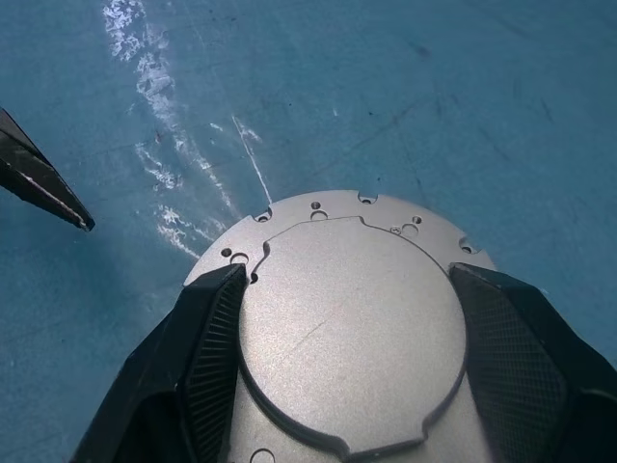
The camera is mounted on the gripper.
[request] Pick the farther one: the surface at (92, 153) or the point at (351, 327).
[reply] Farther: the surface at (92, 153)
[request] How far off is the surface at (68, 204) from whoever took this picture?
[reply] 11.1 centimeters from the camera.
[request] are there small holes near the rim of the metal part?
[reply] yes, several small ones.
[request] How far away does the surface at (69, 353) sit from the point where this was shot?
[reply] 12.4 centimeters from the camera.
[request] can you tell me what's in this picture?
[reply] two black ridged gripper fingers are around a flat silver-grey metal part with a rounded end and small holes, over a scuffed blue surface, with a dark pointed tip at the left.
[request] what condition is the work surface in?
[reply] it's scuffed and scratched, with whitish marks on it.
